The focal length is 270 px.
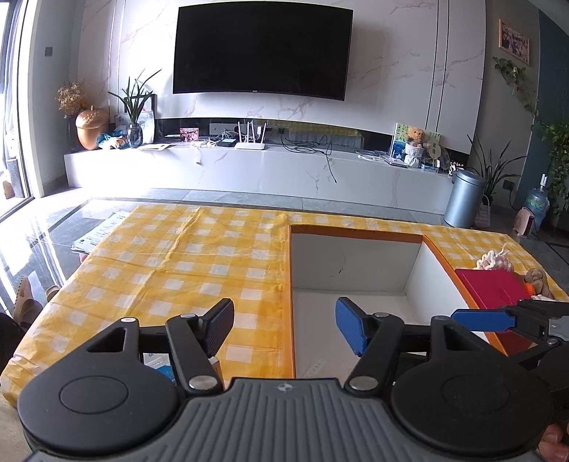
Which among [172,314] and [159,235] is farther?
[159,235]

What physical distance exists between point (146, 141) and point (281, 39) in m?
1.212

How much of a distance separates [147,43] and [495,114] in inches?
111.63

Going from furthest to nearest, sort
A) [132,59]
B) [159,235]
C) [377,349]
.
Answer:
[132,59] → [159,235] → [377,349]

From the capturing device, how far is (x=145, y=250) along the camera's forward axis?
1.555ft

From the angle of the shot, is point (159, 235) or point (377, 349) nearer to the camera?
point (377, 349)

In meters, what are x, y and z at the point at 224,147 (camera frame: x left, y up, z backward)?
(0.387, 0.542, -1.698)

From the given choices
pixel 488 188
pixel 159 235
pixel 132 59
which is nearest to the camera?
pixel 159 235

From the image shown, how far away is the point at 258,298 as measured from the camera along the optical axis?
15.54 inches

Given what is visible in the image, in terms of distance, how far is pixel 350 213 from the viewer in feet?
5.538

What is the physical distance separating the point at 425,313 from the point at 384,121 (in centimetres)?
178.6

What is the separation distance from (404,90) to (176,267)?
76.12 inches

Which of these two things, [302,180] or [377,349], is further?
[302,180]

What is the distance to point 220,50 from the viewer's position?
1.491 m

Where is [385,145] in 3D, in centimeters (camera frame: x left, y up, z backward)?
(-75.6, 64.7, -189.7)

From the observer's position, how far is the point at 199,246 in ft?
1.654

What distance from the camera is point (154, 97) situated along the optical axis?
170.5 cm

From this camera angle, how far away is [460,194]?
158.4 cm

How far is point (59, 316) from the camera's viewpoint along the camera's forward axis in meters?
0.294

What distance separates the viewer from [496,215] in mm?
1951

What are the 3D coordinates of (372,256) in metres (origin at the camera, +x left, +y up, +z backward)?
(-0.128, -0.036, -0.382)

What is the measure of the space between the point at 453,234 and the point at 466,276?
0.426m

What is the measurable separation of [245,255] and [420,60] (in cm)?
196.2
